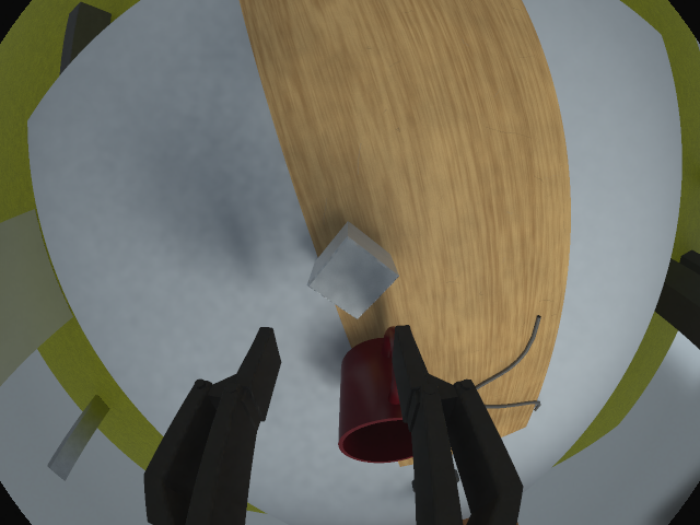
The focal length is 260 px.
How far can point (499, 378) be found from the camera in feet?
0.761

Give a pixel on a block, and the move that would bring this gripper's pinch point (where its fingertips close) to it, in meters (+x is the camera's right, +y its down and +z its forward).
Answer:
(352,271), offset (0.009, -0.038, 0.013)

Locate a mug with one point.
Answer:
(372, 405)

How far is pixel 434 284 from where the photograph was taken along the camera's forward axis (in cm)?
18.6

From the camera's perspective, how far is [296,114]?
0.141 metres

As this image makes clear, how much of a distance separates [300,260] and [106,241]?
8.14 inches

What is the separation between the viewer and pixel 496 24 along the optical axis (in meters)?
0.108

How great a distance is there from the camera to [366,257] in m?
0.138

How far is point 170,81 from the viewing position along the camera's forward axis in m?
0.125

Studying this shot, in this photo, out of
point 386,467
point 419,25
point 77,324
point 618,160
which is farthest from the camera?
point 77,324

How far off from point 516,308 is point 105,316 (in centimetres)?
45.2

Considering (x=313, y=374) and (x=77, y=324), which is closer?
(x=313, y=374)

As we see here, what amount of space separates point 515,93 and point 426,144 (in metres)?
0.086

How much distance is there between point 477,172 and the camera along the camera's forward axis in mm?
154

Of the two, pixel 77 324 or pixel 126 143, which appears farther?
pixel 77 324

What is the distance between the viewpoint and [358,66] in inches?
5.06

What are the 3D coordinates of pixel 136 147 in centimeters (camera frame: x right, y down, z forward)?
(-17.4, -9.4, 14.3)

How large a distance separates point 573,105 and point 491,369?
265 mm

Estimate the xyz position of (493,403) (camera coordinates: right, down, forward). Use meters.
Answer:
(0.178, 0.174, 0.250)
